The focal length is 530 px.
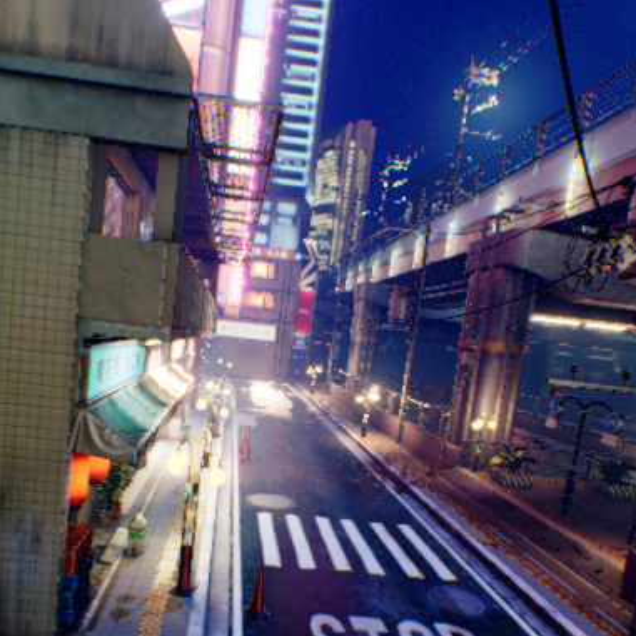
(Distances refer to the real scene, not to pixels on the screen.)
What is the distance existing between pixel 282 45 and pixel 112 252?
84.7 meters

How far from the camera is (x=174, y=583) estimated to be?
27.5 feet

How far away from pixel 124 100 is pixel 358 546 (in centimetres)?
1000

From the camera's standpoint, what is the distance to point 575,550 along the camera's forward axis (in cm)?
1268

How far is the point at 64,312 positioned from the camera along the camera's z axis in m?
6.47

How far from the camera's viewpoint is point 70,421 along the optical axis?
6.45 metres

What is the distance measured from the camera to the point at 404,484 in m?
17.6

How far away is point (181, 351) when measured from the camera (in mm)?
18693

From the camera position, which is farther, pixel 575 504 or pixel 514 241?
pixel 514 241

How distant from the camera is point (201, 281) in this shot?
36.5ft

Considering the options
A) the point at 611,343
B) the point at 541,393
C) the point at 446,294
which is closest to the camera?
the point at 446,294

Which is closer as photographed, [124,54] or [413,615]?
[124,54]

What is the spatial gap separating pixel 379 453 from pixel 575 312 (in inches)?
377

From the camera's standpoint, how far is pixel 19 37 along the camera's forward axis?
650 centimetres

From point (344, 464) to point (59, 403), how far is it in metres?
15.1

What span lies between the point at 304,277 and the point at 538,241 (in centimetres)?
3532

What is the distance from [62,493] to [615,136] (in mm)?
17954

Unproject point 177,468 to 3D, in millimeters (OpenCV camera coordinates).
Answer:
(-2394, 2570, 8610)

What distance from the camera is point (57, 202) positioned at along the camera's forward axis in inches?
256

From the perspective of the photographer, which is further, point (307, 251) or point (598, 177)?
point (307, 251)

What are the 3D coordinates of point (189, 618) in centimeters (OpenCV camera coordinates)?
(-196, 458, 740)

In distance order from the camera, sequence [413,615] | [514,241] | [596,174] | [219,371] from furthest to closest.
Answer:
[219,371] → [514,241] → [596,174] → [413,615]

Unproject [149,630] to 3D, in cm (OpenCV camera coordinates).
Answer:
(-243, 451, 692)
